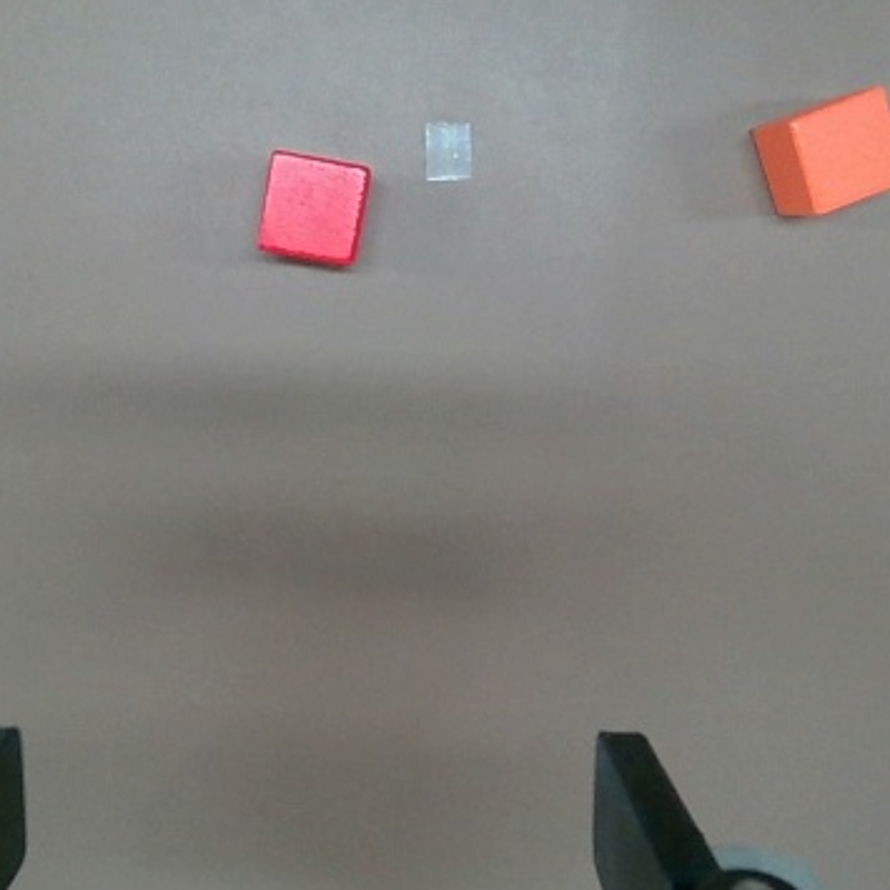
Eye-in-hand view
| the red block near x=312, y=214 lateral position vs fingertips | 21 mm left |
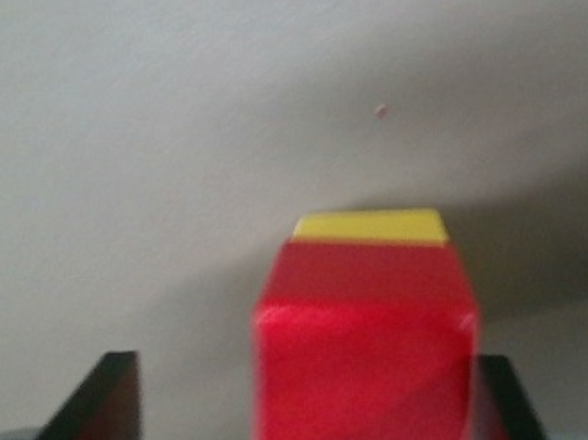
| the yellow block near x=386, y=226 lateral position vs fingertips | 22 mm right |
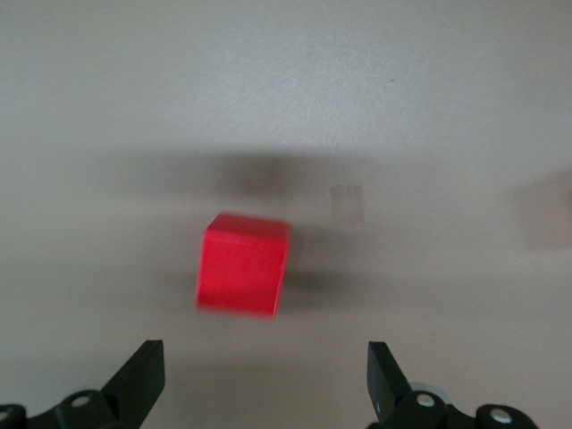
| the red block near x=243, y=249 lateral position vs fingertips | 16 mm left |
